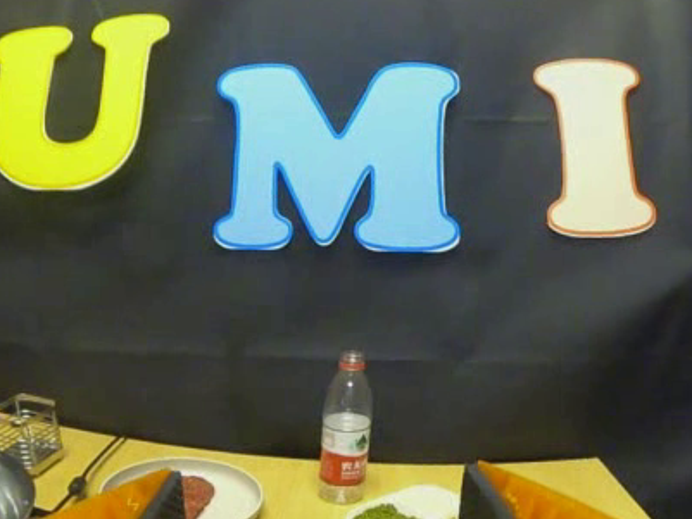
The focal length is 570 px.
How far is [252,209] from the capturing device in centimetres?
77.6

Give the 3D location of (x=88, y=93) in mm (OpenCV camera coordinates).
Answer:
(-410, -302, 785)

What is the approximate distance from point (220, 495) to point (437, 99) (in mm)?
674

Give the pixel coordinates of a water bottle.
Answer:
(344, 426)

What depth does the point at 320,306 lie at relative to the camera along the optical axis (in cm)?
77.4

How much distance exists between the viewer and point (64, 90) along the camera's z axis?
30.94 inches

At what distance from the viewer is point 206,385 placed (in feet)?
2.571

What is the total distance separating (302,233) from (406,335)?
21.7 cm

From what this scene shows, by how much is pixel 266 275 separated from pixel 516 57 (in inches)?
20.42

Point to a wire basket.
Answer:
(33, 426)

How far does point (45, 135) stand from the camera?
0.782 m

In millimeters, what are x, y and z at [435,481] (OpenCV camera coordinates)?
(125, 342, 690)

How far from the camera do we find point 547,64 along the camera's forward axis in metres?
0.734

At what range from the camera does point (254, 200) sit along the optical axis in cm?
77.5

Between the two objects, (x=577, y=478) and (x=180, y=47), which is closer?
(x=577, y=478)

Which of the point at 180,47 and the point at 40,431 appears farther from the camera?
the point at 180,47

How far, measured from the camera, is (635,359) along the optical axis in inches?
28.26

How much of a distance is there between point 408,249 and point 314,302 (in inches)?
6.12
